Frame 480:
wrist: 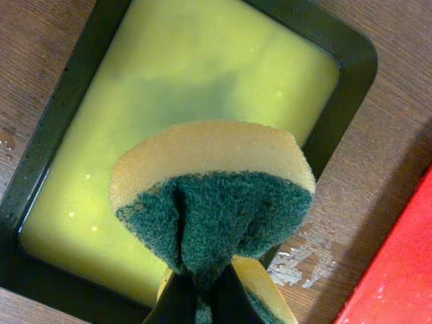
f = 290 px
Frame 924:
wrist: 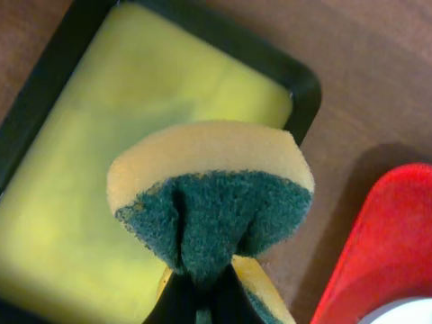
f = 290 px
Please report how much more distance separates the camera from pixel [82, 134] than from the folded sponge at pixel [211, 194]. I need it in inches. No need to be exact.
Approximately 6 inches
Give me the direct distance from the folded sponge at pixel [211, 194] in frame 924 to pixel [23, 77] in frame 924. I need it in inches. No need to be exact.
Approximately 9 inches
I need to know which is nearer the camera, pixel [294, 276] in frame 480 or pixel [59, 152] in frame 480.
Pixel [59, 152] in frame 480
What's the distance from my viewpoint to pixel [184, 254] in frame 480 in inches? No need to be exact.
Approximately 3 inches
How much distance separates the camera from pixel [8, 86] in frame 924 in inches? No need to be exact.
Approximately 9 inches
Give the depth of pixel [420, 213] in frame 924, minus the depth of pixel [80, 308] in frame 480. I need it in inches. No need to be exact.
2 inches
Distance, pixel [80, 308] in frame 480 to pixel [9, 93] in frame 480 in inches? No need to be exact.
Approximately 7 inches
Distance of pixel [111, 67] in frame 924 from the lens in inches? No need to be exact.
Approximately 9 inches
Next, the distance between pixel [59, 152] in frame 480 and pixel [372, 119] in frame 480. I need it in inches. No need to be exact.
Approximately 10 inches
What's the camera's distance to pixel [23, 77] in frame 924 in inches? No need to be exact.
Approximately 9 inches
